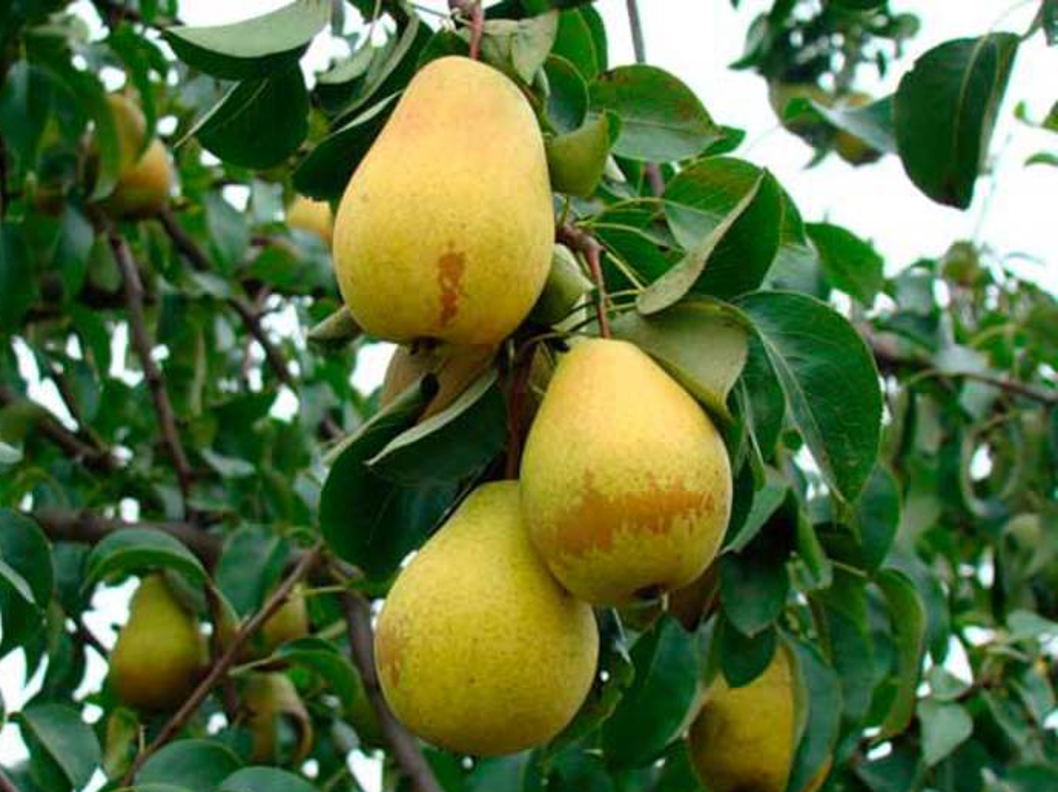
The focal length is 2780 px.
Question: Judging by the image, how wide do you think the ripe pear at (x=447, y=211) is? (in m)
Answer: 0.07 metres

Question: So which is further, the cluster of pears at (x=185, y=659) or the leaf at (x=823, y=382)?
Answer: the cluster of pears

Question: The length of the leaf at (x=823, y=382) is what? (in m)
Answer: 0.07 metres

